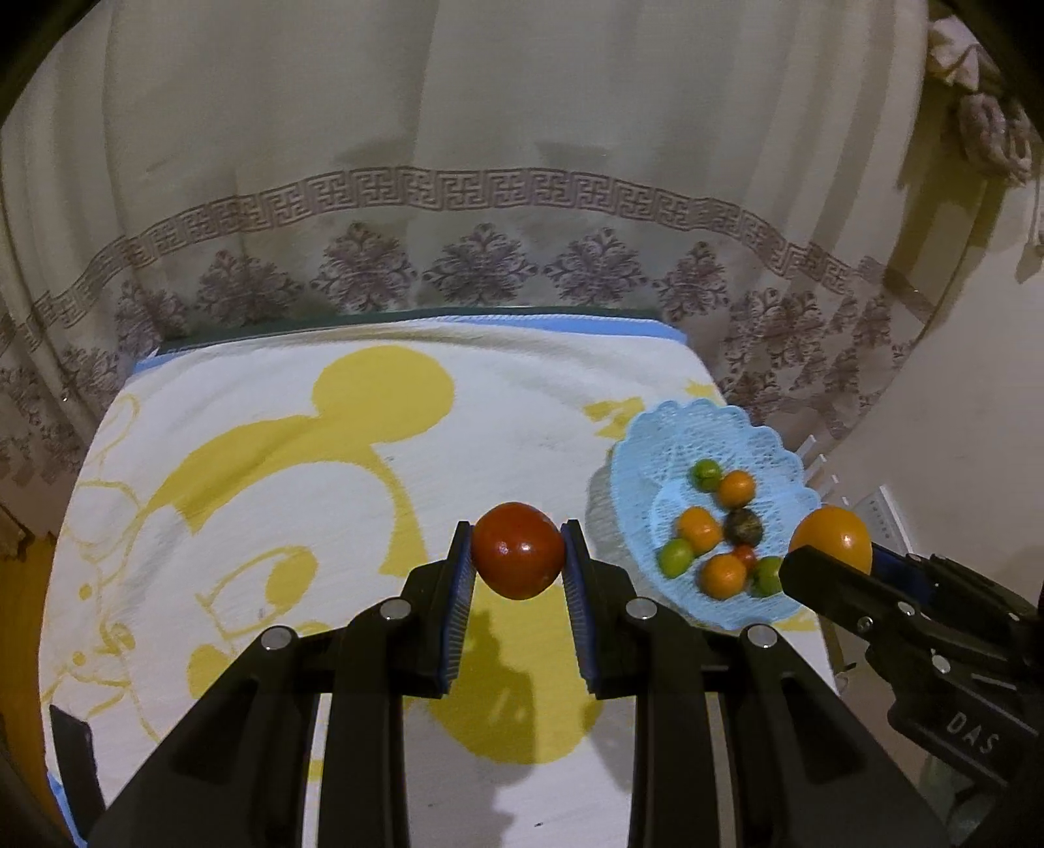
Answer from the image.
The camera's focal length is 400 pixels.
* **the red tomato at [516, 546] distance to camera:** 10.5 centimetres
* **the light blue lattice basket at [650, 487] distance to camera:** 34.4 centimetres
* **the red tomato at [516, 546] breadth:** 2.7 centimetres
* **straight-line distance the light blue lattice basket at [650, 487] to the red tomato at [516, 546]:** 26.7 centimetres
